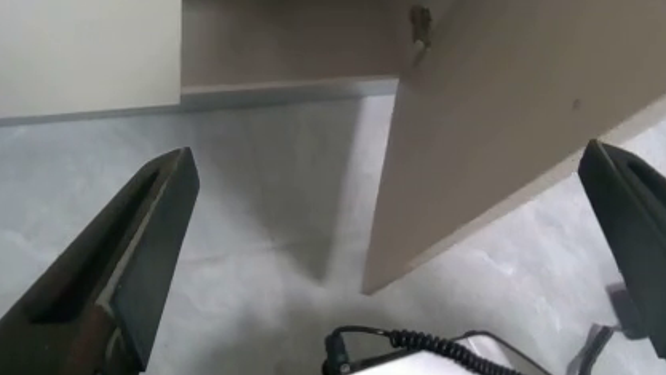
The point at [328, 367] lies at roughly 62.9 cm from the camera.
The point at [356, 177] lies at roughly 92.7 cm from the camera.
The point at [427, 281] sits 88.7 cm from the camera.
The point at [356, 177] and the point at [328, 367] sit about 38.5 cm from each other.
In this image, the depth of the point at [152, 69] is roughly 67.9 cm.
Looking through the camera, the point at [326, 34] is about 86.9 cm away.
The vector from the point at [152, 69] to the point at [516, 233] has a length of 70.4 cm.
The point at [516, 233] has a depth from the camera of 97.5 cm.
